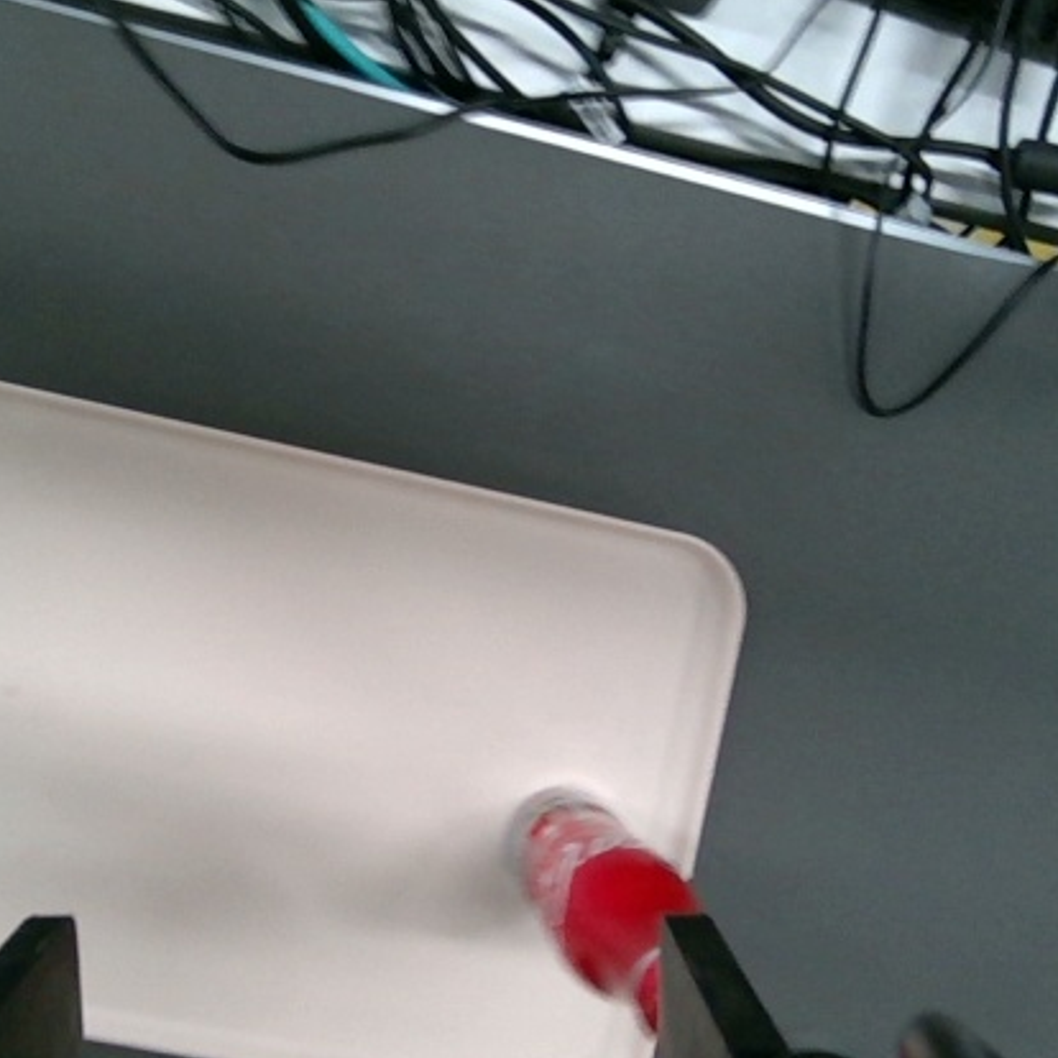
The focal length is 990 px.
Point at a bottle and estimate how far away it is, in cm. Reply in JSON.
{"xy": [599, 888], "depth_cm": 33.9}
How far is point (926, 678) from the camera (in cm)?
46.6
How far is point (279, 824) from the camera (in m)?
0.436
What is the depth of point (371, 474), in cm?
44.1
